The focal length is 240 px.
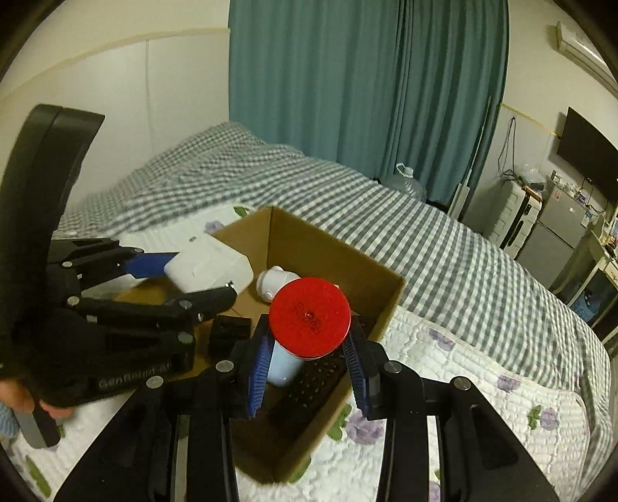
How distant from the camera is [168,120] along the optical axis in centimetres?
63.2

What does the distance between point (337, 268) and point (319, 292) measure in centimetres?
17.1

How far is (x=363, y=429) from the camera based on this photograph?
0.678 ft

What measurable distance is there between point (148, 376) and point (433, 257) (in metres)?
0.396

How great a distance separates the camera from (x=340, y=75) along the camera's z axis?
1.122 meters

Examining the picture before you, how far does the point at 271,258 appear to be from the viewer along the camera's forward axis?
33.5 centimetres

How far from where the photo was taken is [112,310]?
0.258 ft

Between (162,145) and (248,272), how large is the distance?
0.813 metres

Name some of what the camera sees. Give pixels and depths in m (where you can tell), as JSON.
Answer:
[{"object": "box", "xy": [332, 247], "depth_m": 0.261}, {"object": "small black block", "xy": [230, 334], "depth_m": 0.199}, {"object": "pale blue container", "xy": [284, 365], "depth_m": 0.228}, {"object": "white roll-on bottle", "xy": [276, 284]}, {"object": "red cap", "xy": [310, 323], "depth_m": 0.096}]

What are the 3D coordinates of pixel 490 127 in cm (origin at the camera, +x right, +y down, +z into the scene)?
(142.3, -103.2, 124.6)

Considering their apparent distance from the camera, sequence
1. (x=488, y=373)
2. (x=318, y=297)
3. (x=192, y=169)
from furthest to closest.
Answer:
(x=192, y=169), (x=488, y=373), (x=318, y=297)

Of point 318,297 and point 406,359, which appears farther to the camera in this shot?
point 406,359

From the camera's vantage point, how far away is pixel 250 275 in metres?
0.168

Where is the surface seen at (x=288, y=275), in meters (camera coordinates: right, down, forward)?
(-0.024, 0.019, 0.289)

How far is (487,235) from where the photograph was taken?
1392mm

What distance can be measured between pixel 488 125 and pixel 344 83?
120.0 cm

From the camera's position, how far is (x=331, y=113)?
49.62 inches

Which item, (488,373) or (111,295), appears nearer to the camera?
(111,295)
